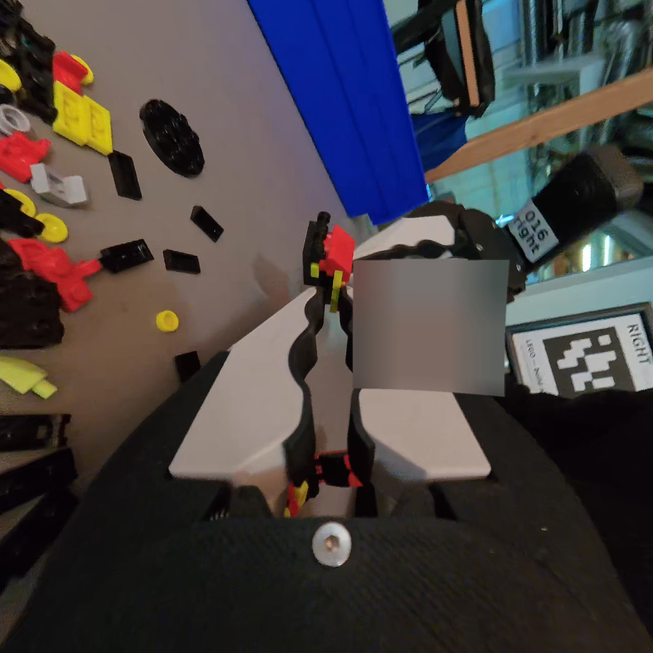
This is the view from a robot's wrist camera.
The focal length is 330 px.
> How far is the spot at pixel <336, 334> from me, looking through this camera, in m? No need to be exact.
0.29 m
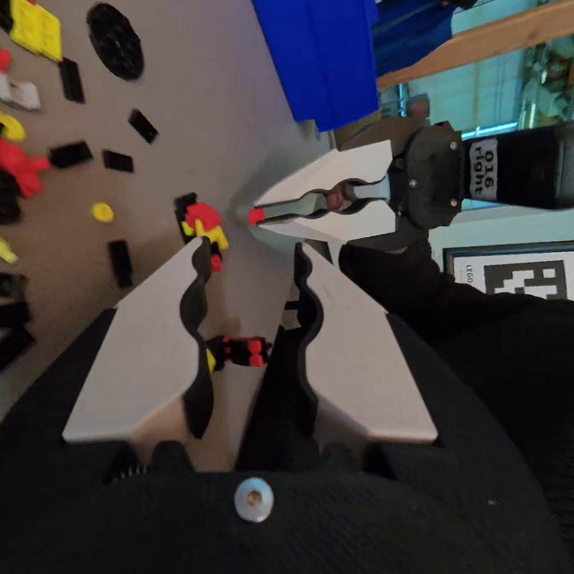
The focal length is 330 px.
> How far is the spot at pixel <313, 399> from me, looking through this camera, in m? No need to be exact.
0.07 m
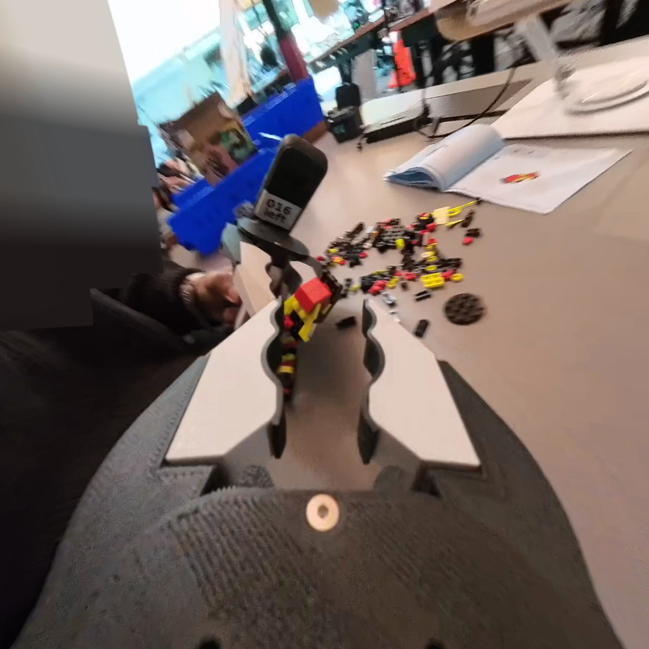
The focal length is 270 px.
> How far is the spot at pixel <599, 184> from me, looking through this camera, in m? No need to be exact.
0.25 m
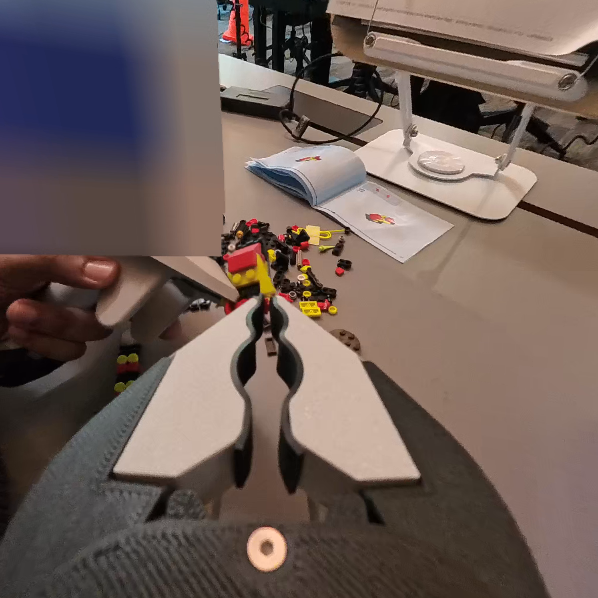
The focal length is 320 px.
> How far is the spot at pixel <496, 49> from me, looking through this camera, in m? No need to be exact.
0.34 m
